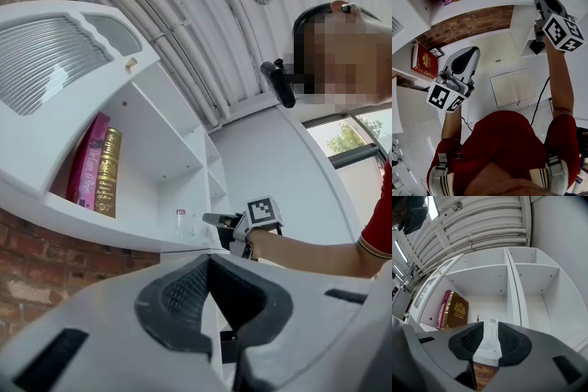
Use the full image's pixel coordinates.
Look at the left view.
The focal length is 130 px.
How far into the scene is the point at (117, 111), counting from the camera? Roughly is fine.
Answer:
About 0.30 meters
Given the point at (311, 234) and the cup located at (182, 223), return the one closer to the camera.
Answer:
The cup located at (182, 223)
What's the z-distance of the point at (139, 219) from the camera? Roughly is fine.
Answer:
About 0.47 meters
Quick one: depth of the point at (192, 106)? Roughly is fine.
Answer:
About 1.16 meters
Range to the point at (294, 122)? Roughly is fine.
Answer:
About 1.02 meters
